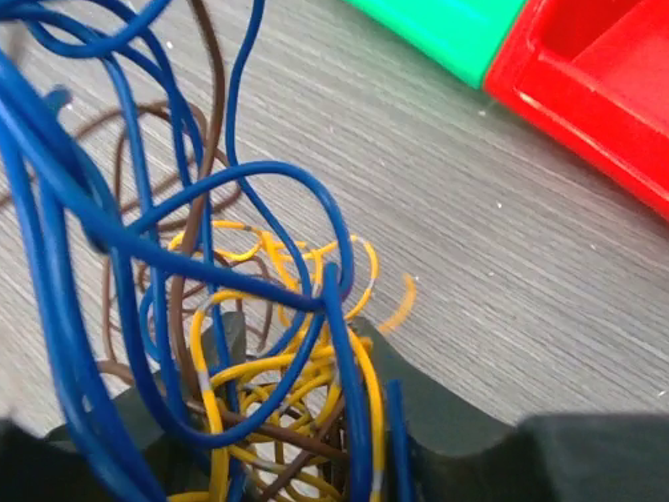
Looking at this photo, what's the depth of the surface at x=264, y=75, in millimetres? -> about 334 millimetres
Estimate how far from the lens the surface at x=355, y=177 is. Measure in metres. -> about 0.295 metres
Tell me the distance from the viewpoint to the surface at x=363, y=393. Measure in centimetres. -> about 9.1 centimetres
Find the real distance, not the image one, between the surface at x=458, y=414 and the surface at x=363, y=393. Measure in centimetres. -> about 1.5 centimetres
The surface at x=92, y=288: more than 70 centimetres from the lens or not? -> no
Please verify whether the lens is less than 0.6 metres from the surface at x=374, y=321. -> yes
